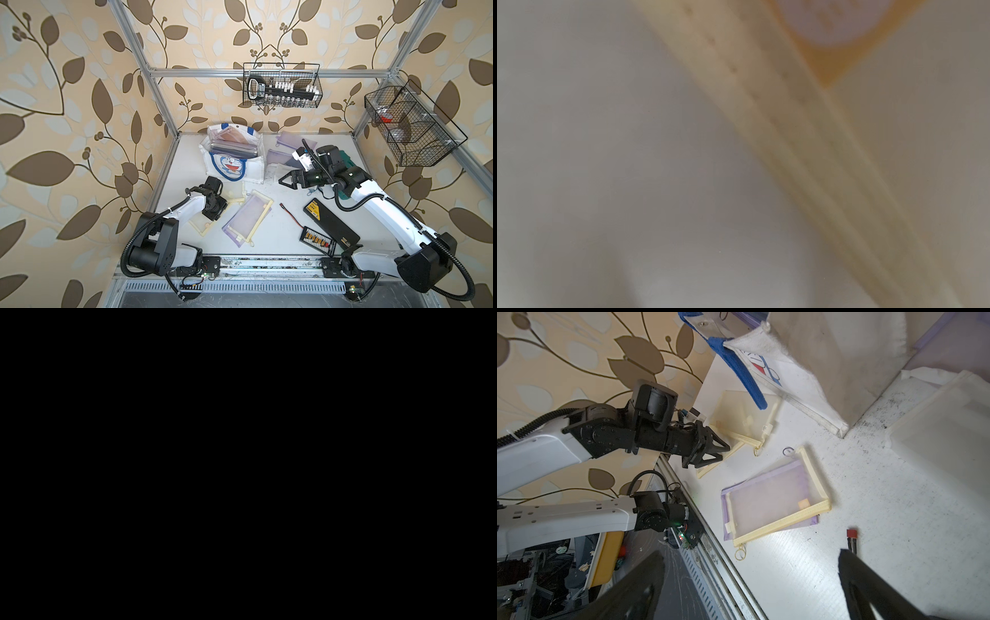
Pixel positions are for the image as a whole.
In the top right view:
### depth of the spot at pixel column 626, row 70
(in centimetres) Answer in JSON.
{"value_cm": 6.6}

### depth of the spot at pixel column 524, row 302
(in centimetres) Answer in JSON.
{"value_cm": 8.1}

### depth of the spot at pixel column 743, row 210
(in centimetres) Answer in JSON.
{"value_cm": 8.4}

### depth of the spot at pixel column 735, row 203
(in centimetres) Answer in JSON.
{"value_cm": 8.3}

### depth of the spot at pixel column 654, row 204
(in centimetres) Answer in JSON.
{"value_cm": 7.9}

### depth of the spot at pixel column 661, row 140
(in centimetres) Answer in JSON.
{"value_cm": 7.3}

